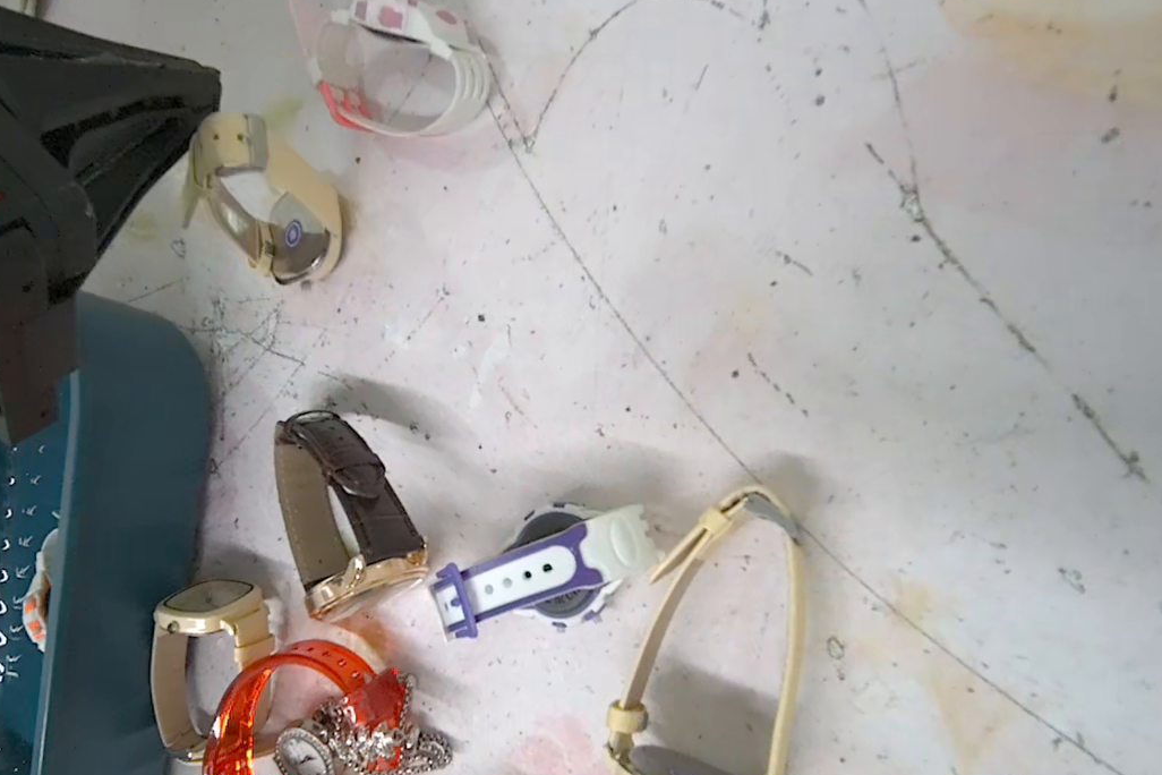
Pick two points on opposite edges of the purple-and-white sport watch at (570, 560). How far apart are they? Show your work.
Physical size ≈ 5.8 cm
Edge pixels: (437, 606), (647, 534)
Size in pixels = sqrt((647 - 437)^2 + (606 - 534)^2) = 222 px
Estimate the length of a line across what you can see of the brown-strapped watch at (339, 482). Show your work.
Physical size ≈ 6.3 cm
Edge pixels: (319, 411), (373, 600)
Size in pixels = sqrt((373 - 319)^2 + (600 - 411)^2) = 197 px
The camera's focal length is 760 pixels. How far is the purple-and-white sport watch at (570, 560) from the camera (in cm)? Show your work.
Distance = focal length * physical size / size in pixels = 760 * 5.8 / 222 = 19.9 cm
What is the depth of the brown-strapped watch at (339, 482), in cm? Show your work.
Distance = focal length * physical size / size in pixels = 760 * 6.3 / 197 = 24.3 cm
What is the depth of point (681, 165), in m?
0.212
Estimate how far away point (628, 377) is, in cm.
21.9
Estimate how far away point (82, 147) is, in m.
0.184
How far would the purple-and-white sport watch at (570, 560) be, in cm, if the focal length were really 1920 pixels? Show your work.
Distance = focal length * physical size / size in pixels = 1920 * 5.8 / 222 = 50.2 cm
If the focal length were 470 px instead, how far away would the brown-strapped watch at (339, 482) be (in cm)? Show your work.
Distance = focal length * physical size / size in pixels = 470 * 6.3 / 197 = 15.0 cm
